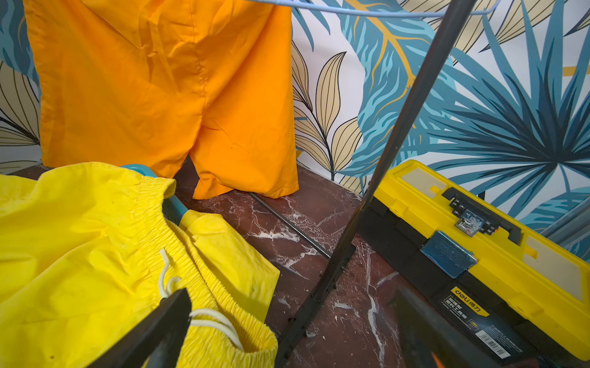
**Is the toolbox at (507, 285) right of the gripper or left of it?**
Right.

**From the wrist camera, does the yellow label at (458, 292) show up left or right of the gripper?**
Right.

**How much reach is still needed along the approach axis to get level with the toolbox?**
15.3 cm.

